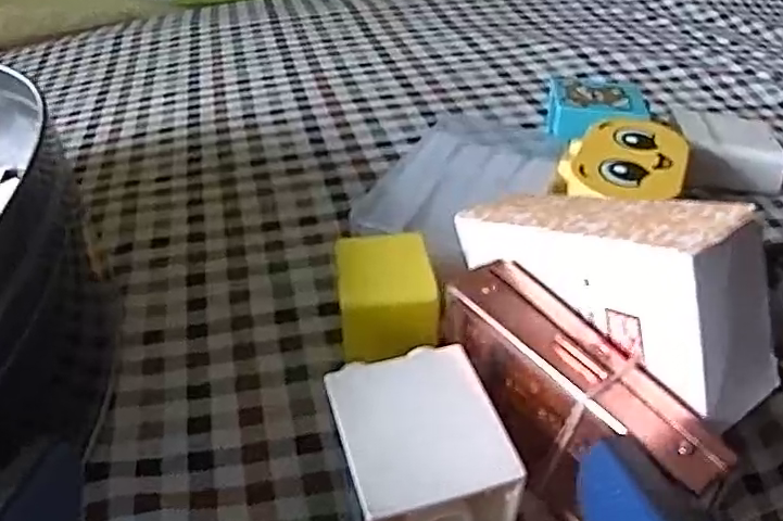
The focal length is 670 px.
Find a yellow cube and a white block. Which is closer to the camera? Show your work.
Yellow cube: pixel (384, 294), depth ≈ 16.3 cm
White block: pixel (422, 457), depth ≈ 12.2 cm
Comparison: 12.2 < 16.3
Closer to the camera: white block
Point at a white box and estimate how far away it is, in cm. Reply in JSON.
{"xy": [651, 289], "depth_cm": 11.2}
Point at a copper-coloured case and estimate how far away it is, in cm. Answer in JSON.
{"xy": [575, 376], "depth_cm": 12.0}
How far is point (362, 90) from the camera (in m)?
0.336
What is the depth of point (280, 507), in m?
0.148
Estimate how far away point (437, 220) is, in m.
0.204
